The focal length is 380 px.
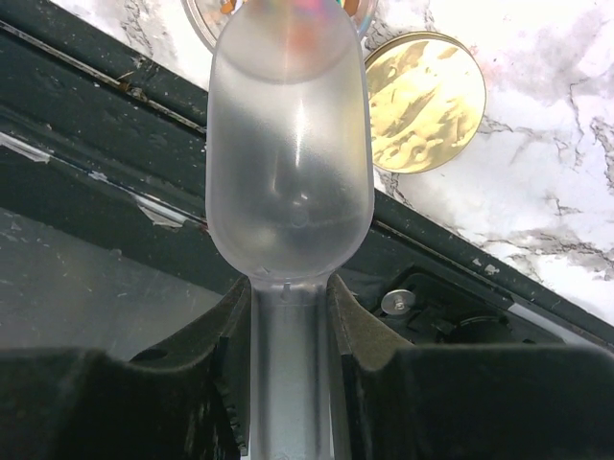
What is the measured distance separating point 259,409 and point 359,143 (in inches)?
3.67

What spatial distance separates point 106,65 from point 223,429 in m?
0.232

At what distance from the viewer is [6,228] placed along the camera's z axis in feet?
0.933

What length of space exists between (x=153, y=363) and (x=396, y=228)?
251mm

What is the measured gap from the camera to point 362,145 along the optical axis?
0.425 ft

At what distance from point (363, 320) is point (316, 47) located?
97 millimetres

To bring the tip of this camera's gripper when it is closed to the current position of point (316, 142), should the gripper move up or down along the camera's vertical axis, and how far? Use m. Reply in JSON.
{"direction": "up", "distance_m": 0.050}

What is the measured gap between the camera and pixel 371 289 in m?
0.328

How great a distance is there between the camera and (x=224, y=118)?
13.4 cm

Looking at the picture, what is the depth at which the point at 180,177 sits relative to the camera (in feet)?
0.869

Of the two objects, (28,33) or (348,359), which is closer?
(348,359)

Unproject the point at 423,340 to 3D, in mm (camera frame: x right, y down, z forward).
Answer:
(108, 103, 358)

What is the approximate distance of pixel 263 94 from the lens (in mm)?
132

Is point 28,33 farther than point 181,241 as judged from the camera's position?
No

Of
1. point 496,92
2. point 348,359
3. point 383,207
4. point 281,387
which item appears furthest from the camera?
point 383,207

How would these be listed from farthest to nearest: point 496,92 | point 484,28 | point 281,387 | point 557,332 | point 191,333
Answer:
point 557,332
point 496,92
point 484,28
point 281,387
point 191,333

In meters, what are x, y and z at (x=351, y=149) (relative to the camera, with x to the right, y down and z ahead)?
(0.014, -0.028, 0.128)

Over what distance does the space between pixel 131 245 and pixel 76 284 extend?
7.3 centimetres

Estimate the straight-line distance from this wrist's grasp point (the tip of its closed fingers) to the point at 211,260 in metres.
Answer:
0.171

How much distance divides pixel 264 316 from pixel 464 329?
0.865ft

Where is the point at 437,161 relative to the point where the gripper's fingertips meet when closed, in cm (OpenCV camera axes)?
(8.9, -6.6, 9.5)

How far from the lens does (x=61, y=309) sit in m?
0.335

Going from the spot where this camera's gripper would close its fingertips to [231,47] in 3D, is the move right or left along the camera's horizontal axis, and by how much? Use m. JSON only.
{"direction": "left", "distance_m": 0.023}

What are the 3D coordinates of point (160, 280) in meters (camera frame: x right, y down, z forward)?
(-0.126, 0.040, 0.316)

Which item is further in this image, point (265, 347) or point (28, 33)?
point (28, 33)

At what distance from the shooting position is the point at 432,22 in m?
0.209

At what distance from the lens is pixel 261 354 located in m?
0.119
